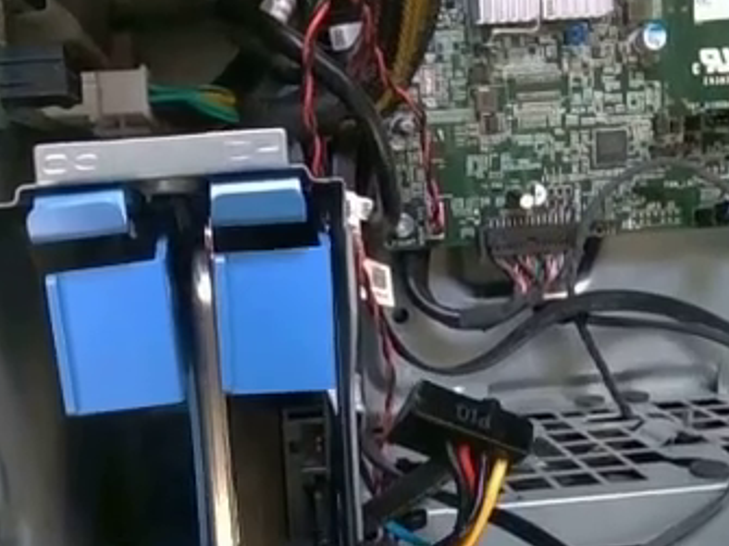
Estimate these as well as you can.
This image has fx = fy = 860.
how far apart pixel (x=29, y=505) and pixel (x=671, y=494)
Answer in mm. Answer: About 163 millimeters.
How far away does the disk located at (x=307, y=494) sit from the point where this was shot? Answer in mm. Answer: About 166 millimeters.
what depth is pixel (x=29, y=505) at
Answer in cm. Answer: About 18.2 centimeters.
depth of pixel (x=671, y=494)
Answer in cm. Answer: About 23.1 centimeters.
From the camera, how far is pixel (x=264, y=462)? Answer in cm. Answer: About 16.5 centimeters.
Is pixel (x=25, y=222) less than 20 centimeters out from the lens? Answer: Yep.
